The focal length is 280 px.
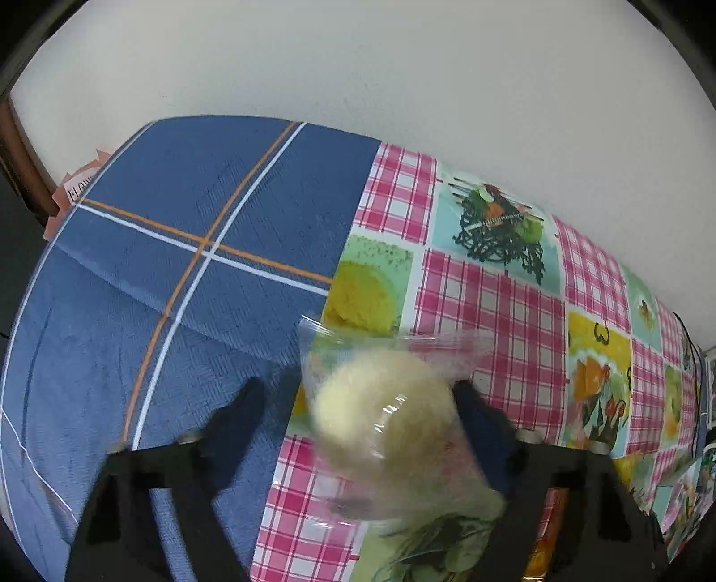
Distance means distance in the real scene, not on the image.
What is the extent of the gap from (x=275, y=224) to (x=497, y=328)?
15.1 centimetres

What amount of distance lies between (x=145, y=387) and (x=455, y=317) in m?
0.181

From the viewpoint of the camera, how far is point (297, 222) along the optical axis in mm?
163

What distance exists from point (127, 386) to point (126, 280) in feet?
0.226

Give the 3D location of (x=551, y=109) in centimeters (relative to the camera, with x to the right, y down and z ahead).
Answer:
(14.8, -15.0, 12.7)

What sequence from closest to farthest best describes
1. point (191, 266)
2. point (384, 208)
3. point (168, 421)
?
1. point (168, 421)
2. point (191, 266)
3. point (384, 208)

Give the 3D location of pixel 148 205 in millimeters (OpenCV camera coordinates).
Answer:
(-159, -78, 155)

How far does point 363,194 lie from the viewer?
0.173 metres

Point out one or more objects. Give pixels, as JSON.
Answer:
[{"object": "clear-wrapped pale round snack", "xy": [385, 417]}]

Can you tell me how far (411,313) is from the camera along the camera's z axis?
0.149m

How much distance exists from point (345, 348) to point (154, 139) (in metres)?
0.285

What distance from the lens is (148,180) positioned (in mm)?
164

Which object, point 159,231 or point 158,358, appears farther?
point 159,231

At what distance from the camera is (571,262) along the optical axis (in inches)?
7.07

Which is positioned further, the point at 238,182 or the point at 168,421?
the point at 238,182

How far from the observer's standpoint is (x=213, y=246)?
0.492ft

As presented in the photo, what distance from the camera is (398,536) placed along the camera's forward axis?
0.342 feet

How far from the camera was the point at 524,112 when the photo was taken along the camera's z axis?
13.9 centimetres
